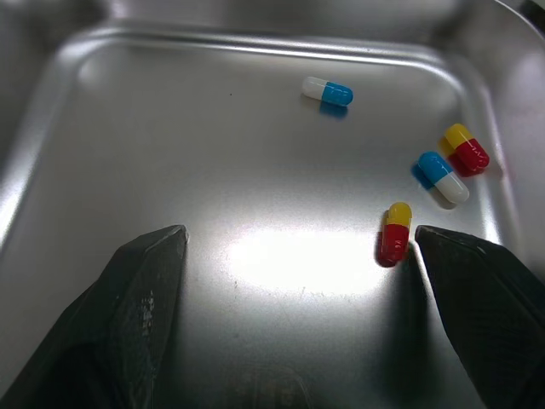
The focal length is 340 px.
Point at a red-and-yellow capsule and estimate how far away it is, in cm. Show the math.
Position in the image: (470, 151)
Opposite edges: (450, 126), (483, 168)
Apparent span = √((483 − 450)² + (168 − 126)²) = 53 px
Physical span ≈ 1.9 cm
Depth = focal length × physical span ÷ apparent span = 340 × 1.9 ÷ 53 = 12.2 cm
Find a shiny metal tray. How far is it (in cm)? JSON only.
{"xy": [157, 125], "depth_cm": 12.2}
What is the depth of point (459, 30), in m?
0.128
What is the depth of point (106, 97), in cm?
12.6
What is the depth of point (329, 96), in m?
0.123
